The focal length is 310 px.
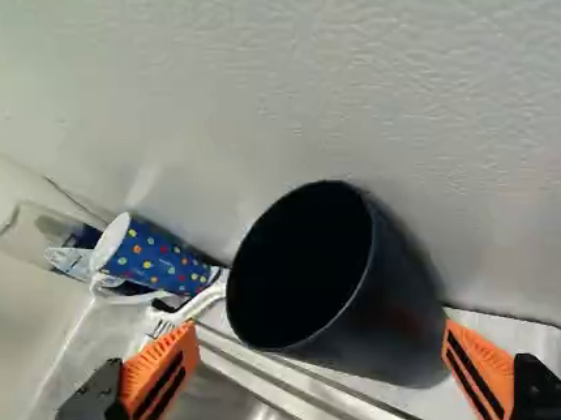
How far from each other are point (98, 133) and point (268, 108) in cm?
16.5

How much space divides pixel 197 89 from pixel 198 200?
145 millimetres

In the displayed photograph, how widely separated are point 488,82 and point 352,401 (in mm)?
256

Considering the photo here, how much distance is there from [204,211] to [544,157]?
266mm

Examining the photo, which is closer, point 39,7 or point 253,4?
point 253,4

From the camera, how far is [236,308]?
157 mm

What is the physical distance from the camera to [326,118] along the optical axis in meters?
0.12

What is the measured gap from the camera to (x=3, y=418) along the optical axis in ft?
1.53

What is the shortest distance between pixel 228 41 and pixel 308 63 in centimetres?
2.8

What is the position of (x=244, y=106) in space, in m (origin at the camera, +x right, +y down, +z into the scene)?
(-0.014, -0.042, 0.141)

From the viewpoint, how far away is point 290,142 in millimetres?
148

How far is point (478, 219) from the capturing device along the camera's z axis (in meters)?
0.13

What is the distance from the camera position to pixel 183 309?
1.459 feet

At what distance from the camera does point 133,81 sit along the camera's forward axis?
0.536ft

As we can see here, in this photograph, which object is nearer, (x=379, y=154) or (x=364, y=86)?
(x=364, y=86)

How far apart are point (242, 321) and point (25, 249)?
0.47 metres

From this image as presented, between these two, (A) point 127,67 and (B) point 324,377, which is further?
(B) point 324,377

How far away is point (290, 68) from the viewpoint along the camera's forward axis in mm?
112

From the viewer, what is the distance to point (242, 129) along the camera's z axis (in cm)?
15.7

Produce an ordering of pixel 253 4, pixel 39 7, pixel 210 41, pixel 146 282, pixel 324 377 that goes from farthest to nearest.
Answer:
pixel 146 282 > pixel 324 377 > pixel 39 7 > pixel 210 41 > pixel 253 4

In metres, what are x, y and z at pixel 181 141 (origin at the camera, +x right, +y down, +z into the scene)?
(-0.056, -0.038, 0.198)

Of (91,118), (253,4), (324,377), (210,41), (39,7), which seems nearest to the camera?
(253,4)

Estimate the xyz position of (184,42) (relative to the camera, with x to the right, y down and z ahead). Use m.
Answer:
(-0.033, -0.058, 0.125)
